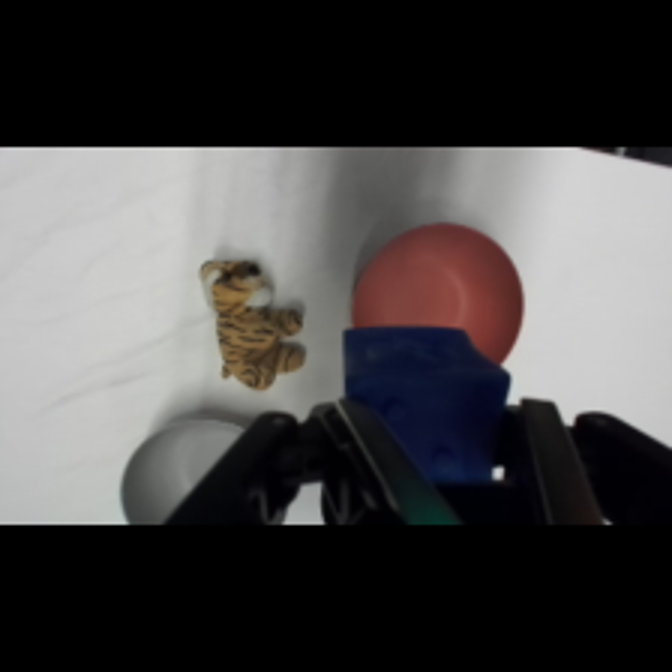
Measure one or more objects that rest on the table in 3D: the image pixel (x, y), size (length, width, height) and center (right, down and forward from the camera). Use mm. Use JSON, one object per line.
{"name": "tiger plush toy", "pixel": [250, 334], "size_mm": [131, 84, 83], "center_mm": [-82, -16, 377]}
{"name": "red bowl", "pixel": [433, 274], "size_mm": [174, 120, 56], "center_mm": [112, -53, 397]}

